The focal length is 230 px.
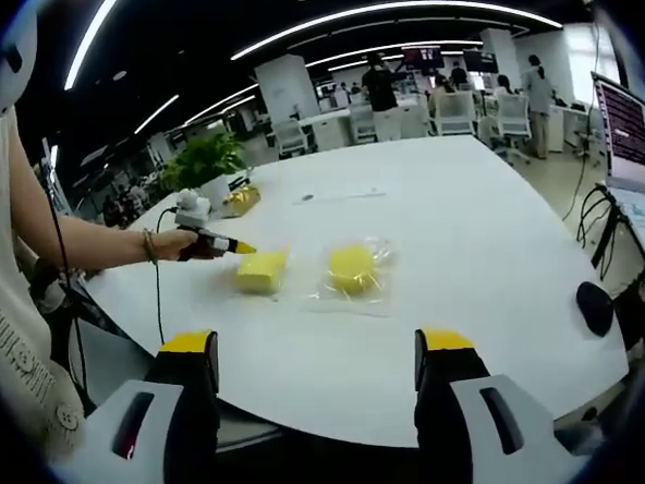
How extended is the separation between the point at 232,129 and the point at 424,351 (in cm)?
605.5

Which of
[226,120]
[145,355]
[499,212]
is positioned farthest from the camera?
[226,120]

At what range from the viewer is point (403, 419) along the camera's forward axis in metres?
0.186

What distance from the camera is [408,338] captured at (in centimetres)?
27.1

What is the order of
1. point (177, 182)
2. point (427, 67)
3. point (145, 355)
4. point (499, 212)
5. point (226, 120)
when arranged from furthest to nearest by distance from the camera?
point (226, 120) → point (427, 67) → point (177, 182) → point (499, 212) → point (145, 355)

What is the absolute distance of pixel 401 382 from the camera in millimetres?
225

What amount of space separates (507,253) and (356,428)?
14.43 inches

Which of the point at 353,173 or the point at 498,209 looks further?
the point at 353,173

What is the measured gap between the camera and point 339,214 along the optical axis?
0.590 meters

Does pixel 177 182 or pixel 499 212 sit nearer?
pixel 499 212

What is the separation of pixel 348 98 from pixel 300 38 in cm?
200.9

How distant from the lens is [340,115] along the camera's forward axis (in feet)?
9.888

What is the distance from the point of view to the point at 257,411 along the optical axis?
231 millimetres

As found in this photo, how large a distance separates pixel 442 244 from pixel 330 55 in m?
6.170

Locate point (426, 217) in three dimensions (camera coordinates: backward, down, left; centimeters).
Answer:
(-47.4, -5.3, -23.2)

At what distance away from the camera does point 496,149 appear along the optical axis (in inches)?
95.65

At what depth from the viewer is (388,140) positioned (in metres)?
2.779

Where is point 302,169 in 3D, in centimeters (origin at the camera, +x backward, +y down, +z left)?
(-102.7, -33.6, 9.2)

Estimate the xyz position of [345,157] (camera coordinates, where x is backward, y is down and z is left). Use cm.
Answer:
(-100.8, -38.9, -11.0)

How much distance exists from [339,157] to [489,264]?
0.870m

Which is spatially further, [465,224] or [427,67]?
[427,67]

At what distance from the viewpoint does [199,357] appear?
0.077m

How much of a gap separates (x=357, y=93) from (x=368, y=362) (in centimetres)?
615.5
